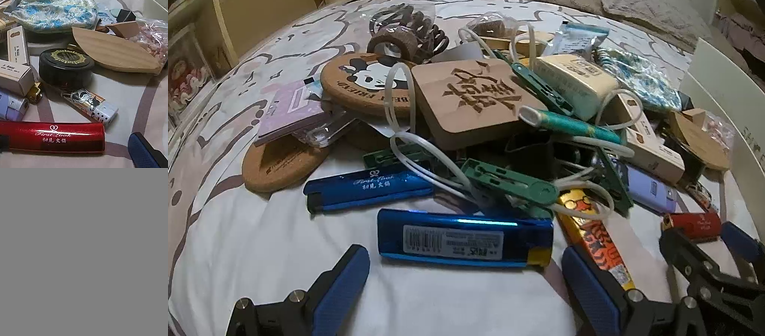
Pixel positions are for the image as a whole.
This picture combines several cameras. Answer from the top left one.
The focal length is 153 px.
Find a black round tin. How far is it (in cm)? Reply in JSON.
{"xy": [66, 66], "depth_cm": 11.7}
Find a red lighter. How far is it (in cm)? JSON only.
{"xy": [49, 136], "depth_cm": 9.9}
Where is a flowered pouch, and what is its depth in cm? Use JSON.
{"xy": [58, 12], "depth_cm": 16.6}
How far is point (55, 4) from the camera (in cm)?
17.3
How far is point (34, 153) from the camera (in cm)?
10.0
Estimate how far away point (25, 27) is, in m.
0.17
